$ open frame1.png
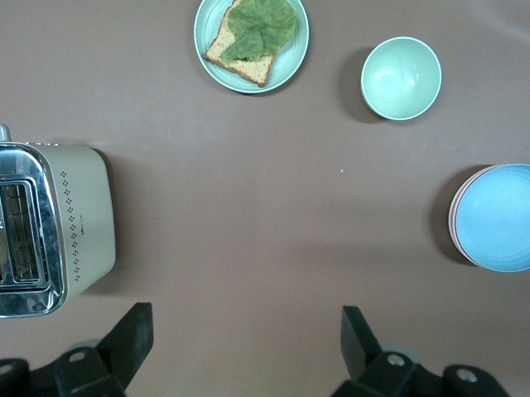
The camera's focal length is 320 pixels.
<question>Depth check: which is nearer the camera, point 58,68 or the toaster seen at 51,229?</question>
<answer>The toaster seen at 51,229 is closer.</answer>
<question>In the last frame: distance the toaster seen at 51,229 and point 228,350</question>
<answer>I get 15.9 in.</answer>
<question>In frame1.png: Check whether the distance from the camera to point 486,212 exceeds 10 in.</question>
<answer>yes</answer>
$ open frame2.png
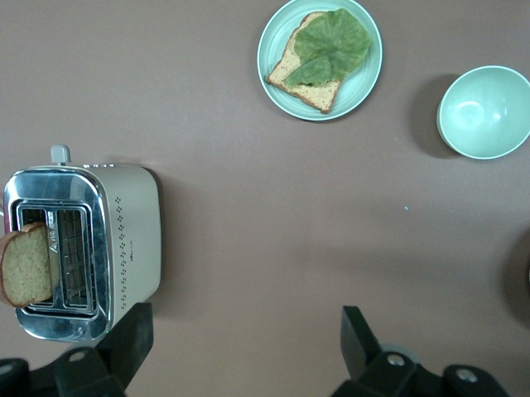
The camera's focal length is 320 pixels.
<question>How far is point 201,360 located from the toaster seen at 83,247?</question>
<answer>Estimated: 13.3 in.</answer>
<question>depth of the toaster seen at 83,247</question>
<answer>Somewhere near 17.1 in.</answer>
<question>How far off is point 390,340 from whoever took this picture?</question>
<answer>22.8 in.</answer>
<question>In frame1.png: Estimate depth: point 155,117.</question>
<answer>23.2 in, roughly.</answer>
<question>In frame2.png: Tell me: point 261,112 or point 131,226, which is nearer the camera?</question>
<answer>Point 131,226, by the look of it.</answer>
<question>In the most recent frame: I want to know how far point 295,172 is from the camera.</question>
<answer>Around 22.1 in.</answer>
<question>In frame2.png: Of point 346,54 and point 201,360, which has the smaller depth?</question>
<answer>Going with point 346,54.</answer>
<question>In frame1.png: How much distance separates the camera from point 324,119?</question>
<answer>Roughly 23.3 in.</answer>
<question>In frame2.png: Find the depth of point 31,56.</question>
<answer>About 23.1 in from the camera.</answer>
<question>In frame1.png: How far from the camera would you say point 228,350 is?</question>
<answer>Estimated at 25.7 in.</answer>
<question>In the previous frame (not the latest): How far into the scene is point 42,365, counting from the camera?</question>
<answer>Point 42,365 sits about 25.8 in away.</answer>
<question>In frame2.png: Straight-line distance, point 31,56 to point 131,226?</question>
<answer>Straight line: 15.6 in.</answer>
